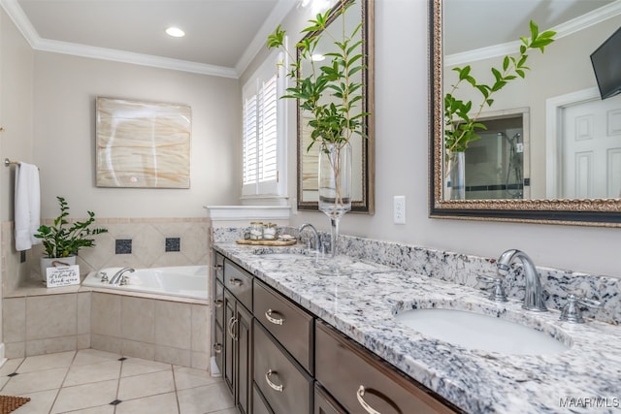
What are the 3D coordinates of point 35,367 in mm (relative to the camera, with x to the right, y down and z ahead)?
(-1981, 1160, 2588)

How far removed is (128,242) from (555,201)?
367 centimetres

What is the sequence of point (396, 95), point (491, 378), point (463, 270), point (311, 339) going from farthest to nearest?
point (396, 95) → point (463, 270) → point (311, 339) → point (491, 378)

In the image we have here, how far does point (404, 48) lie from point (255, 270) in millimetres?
1113

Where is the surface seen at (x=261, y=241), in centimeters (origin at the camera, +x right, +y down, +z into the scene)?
(-31, 22, 230)

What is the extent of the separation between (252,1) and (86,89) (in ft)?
6.56

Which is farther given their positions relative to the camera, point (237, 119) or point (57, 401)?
point (237, 119)

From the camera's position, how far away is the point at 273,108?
9.74 ft

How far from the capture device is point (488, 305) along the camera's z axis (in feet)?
3.01

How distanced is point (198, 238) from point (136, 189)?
80cm

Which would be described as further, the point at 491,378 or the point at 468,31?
the point at 468,31

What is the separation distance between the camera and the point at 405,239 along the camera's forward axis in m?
1.53

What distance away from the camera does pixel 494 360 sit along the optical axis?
0.59 meters

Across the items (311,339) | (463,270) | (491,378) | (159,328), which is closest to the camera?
(491,378)

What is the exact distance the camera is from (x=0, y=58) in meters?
2.59

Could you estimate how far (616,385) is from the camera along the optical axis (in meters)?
0.51

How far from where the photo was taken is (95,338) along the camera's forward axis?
2.95 meters

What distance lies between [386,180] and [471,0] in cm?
75

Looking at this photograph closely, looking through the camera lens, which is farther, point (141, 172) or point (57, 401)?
point (141, 172)

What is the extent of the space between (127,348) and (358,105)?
8.34 feet

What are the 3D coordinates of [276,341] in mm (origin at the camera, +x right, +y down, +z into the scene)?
(-117, 460, 1226)

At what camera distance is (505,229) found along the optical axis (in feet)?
3.61

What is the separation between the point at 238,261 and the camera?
172cm
